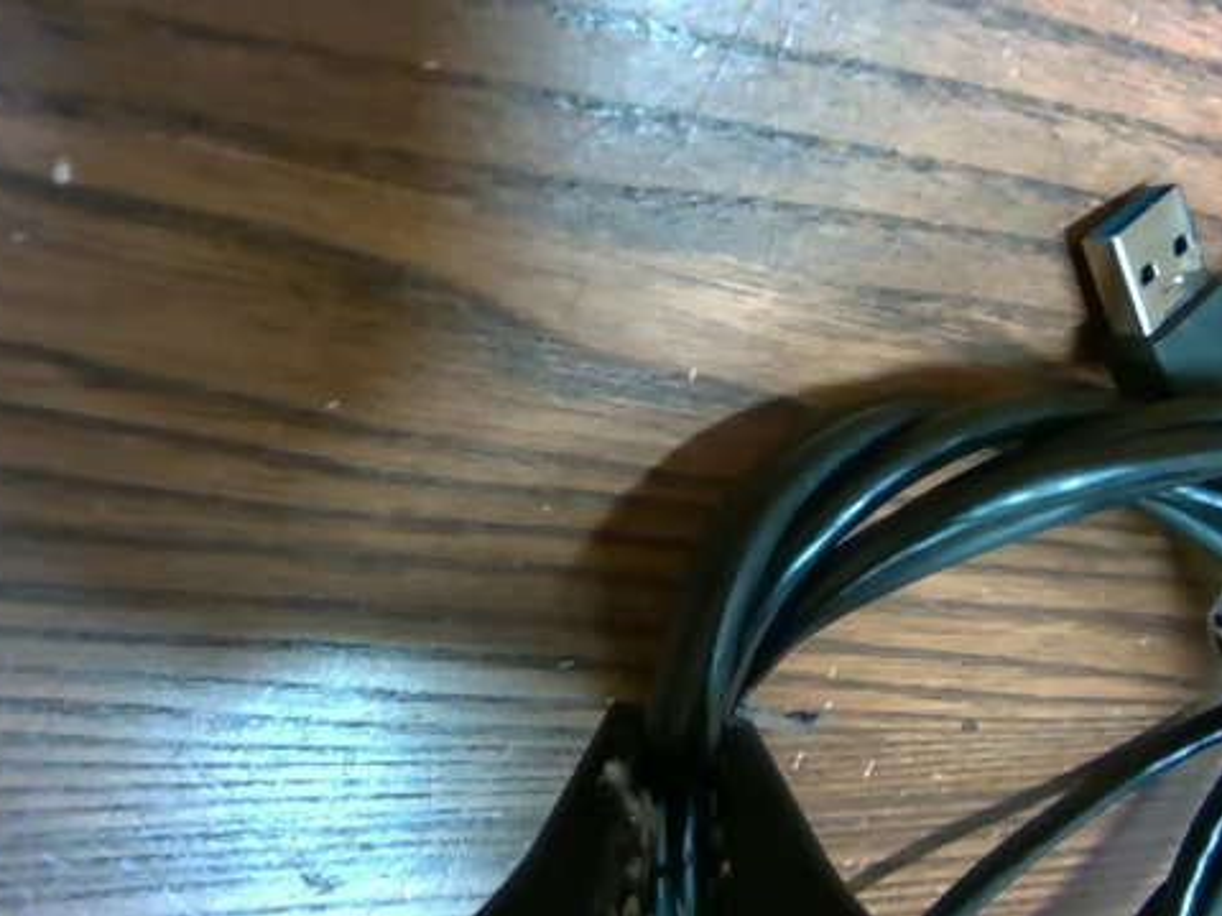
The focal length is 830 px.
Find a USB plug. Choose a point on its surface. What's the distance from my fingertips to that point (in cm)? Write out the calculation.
Where the fingertips would meet: at (690, 754), depth ≈ 9.5 cm
USB plug: at (1164, 297), depth ≈ 9.5 cm
Ahead = object depth − fingertip depth = 9.5 − 9.5 = 0.0 cm
Right of the fingertips ≈ 5.4 cm
Down from the fingertips ≈ -5.3 cm
Distance = √(ahead² + right² + down²) = √(0.0² + 5.4² + (-5.3)²) = 7.6 cm
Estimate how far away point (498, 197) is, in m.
0.074
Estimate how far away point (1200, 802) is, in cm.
15.9
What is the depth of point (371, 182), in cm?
7.0
